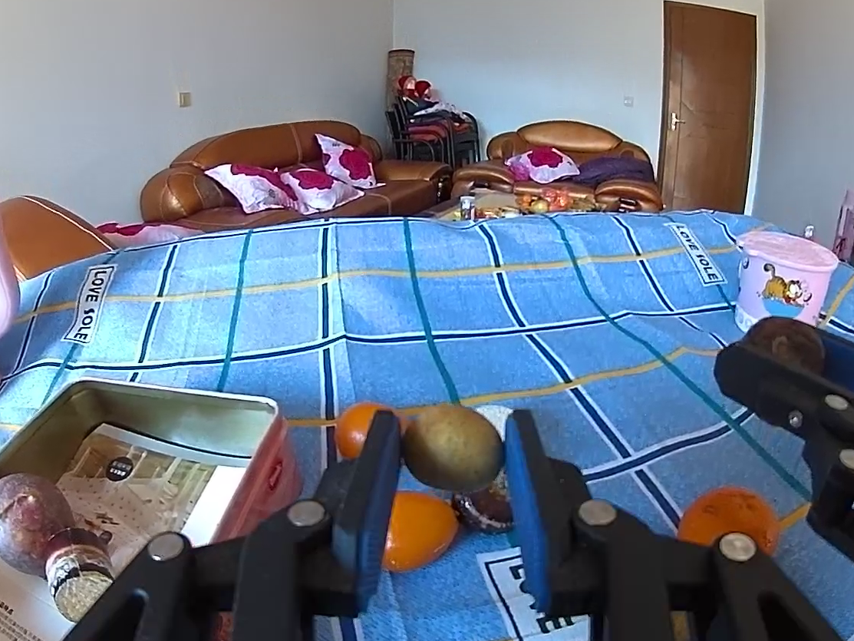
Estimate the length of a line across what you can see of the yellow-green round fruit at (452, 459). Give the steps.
True size ≈ 2.3 cm
Edges: (452, 404), (452, 491)
Size in the image = 491 - 404 = 87 px
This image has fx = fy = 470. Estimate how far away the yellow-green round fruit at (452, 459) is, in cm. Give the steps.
Distance = focal length * true size / size in the image = 470 * 2.3 / 87 = 12.4 cm
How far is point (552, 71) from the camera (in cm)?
378.4
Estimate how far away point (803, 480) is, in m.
0.192
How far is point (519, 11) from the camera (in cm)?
367.2
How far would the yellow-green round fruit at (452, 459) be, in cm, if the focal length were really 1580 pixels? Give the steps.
Distance = focal length * true size / size in the image = 1580 * 2.3 / 87 = 41.8 cm
